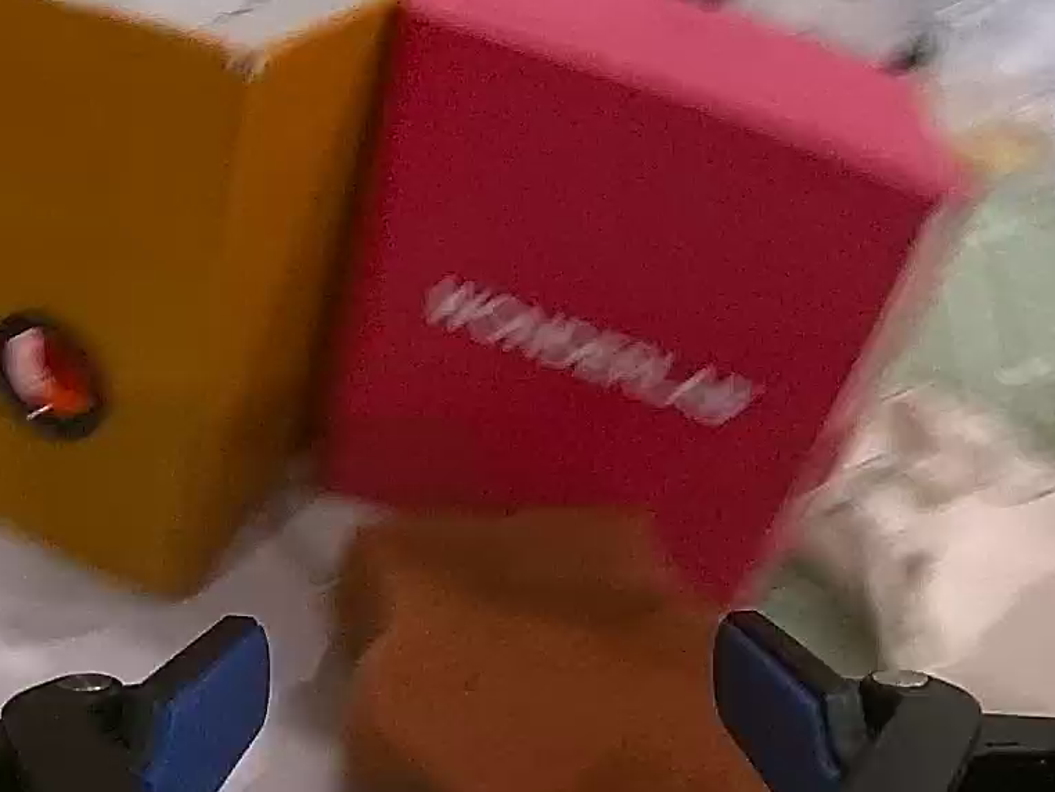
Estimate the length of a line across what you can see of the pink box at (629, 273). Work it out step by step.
Actual size ≈ 10.5 cm
Edges: (364, 198), (877, 344)
Apparent size = √((877 - 364)² + (344 - 198)²) = 533 px
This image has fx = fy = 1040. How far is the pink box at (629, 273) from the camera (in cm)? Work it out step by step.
Distance from the camera = focal length · actual size / apparent size = 1040 · 10.5 / 533 = 20.5 cm
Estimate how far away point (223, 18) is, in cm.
42.6
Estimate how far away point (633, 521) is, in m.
0.220
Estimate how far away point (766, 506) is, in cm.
21.6
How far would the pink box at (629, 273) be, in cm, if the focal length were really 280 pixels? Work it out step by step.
Distance from the camera = focal length · actual size / apparent size = 280 · 10.5 / 533 = 5.5 cm
